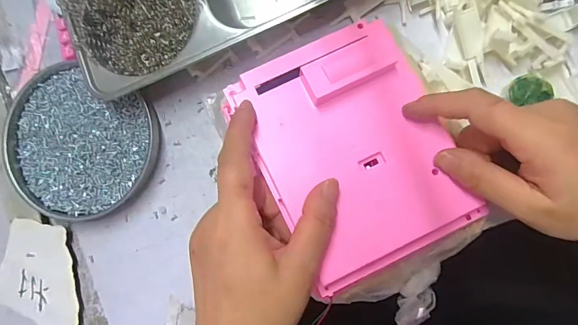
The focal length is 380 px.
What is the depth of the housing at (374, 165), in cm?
25.1
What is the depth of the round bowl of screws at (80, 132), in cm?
33.7
